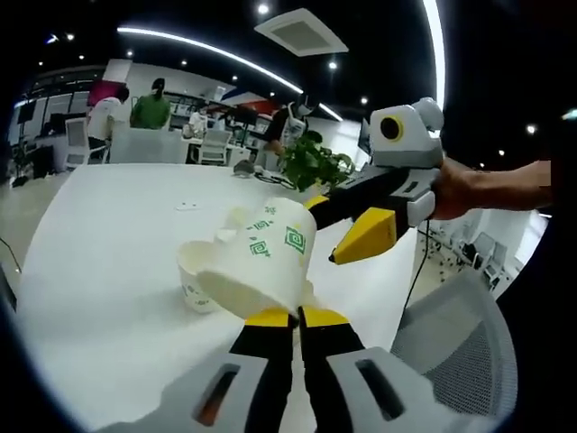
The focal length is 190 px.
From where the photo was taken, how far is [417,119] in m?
0.132

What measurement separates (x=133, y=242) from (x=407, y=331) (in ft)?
1.969

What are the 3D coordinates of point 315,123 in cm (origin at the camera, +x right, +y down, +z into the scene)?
(71.9, -295.1, 548.0)

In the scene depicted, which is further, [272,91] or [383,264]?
[272,91]

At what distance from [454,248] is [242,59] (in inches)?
251.06

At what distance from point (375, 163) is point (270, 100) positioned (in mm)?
6313

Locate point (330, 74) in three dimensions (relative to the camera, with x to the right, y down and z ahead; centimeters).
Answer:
(81.6, -311.7, 327.0)

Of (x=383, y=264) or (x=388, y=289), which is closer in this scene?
(x=388, y=289)

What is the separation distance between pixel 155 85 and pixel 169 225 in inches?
88.35

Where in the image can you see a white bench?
(109, 244)

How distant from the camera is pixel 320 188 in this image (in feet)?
3.033

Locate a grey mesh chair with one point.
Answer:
(460, 343)

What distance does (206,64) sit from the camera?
3.347 meters

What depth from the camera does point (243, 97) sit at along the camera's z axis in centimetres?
487.0

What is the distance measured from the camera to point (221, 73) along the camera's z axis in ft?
12.993

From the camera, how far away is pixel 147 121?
4.880 ft

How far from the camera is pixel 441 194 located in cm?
17.0

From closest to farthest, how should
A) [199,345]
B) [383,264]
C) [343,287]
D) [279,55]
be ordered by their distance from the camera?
[199,345] < [343,287] < [383,264] < [279,55]

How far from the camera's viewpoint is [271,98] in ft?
17.160

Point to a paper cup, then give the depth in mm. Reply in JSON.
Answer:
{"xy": [261, 257], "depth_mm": 103}
